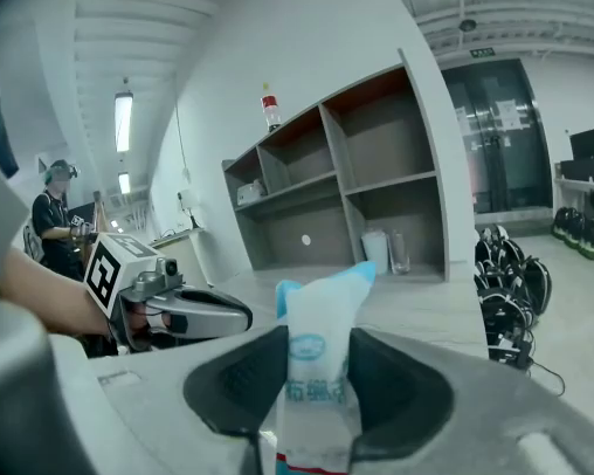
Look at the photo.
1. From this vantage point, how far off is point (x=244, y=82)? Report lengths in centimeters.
77 centimetres.
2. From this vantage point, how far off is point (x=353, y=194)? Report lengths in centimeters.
52 centimetres.
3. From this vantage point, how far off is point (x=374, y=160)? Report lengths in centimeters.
50 centimetres.
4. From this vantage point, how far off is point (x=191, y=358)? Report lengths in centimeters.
5 centimetres.
